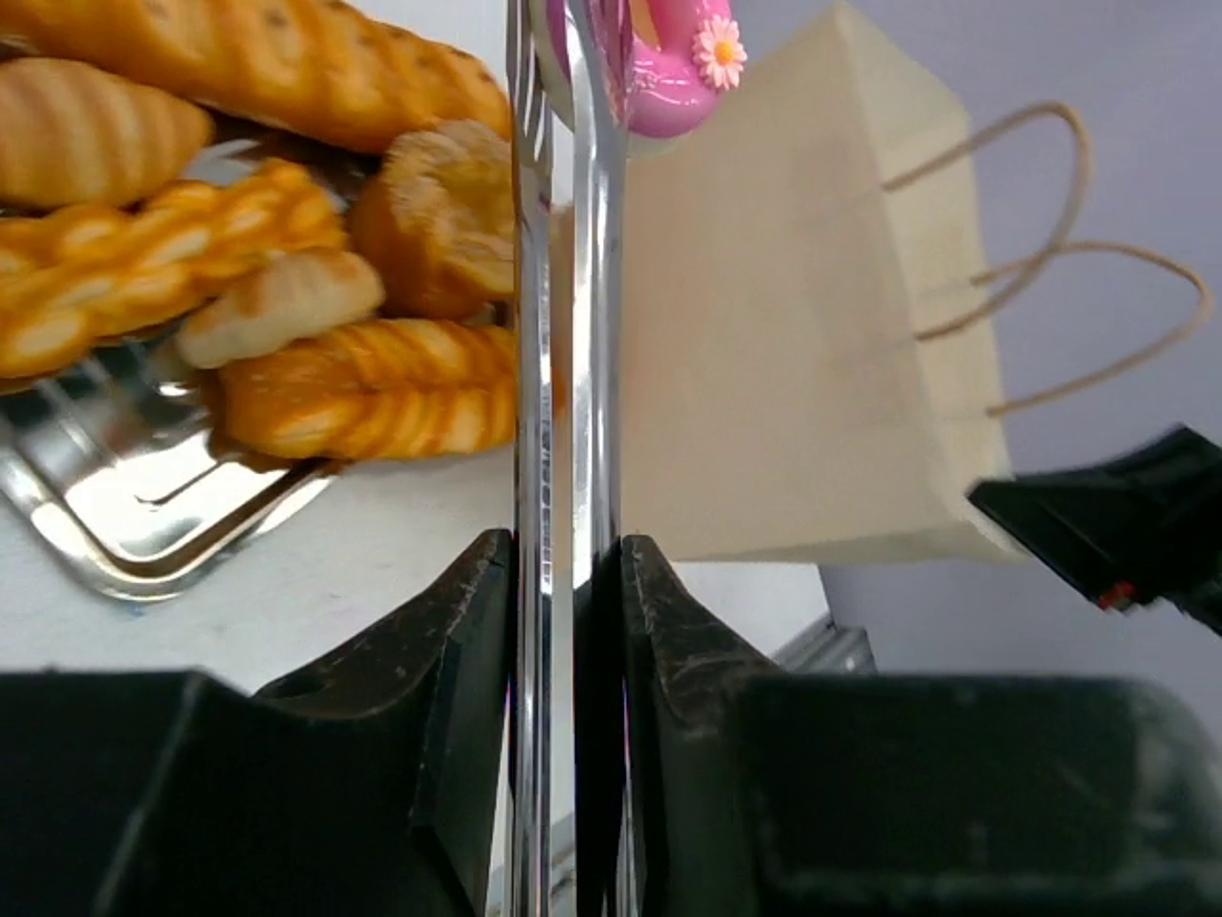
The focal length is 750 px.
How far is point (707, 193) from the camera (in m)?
0.47
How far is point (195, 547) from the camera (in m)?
0.38
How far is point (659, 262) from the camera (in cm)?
49.7
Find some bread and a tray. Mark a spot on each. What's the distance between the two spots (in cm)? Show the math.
Bread: at (90, 138), depth: about 34.5 cm
Tray: at (117, 469), depth: about 36.8 cm
Gap in the image plane: about 15.4 cm
Depth gap = 36.8 - 34.5 = 2.3 cm
Distance = sqrt(gap in the image plane^2 + depth gap^2) = sqrt(15.4^2 + 2.3^2) = 15.6 cm
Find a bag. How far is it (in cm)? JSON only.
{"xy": [812, 396], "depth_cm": 44.3}
